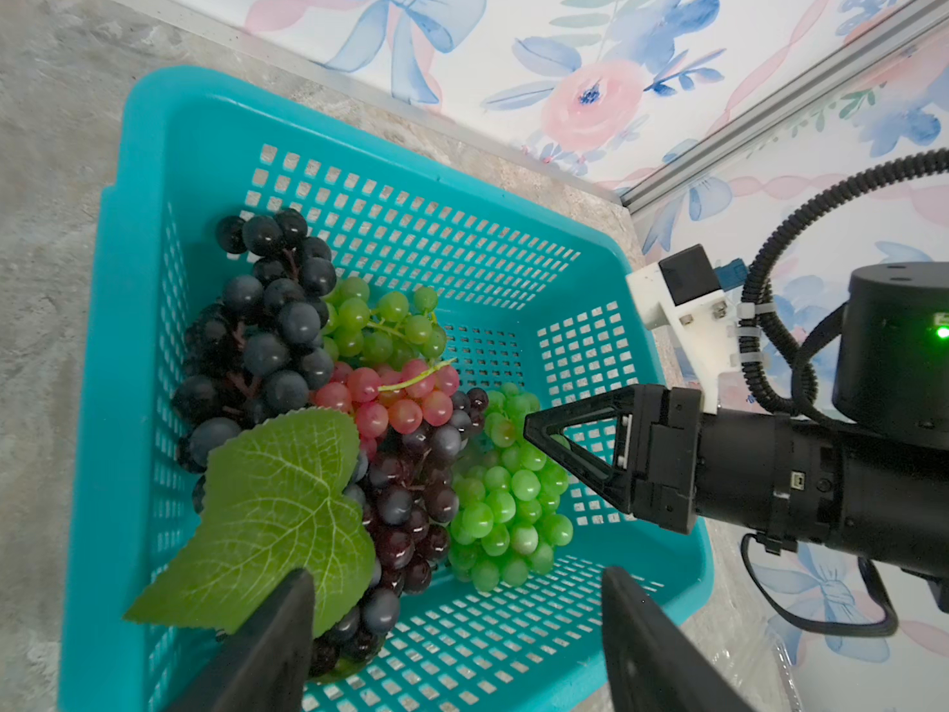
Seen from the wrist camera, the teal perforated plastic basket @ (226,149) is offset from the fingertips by 104mm left.
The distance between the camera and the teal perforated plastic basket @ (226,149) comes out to 192mm.
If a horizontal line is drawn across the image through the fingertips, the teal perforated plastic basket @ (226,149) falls above it.
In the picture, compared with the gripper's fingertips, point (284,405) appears higher.
